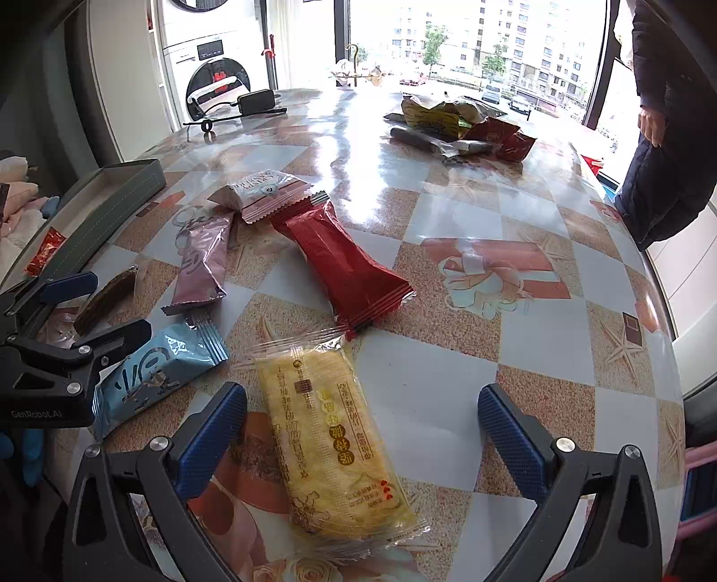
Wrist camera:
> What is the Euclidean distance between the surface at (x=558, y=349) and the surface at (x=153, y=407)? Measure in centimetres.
21.6
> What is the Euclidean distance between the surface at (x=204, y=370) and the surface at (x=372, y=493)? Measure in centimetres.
9.2
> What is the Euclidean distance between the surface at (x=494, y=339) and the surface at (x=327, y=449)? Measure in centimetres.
9.6
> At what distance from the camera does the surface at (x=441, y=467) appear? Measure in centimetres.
9.4
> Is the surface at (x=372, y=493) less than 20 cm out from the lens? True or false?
true
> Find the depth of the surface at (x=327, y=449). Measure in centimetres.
8.7
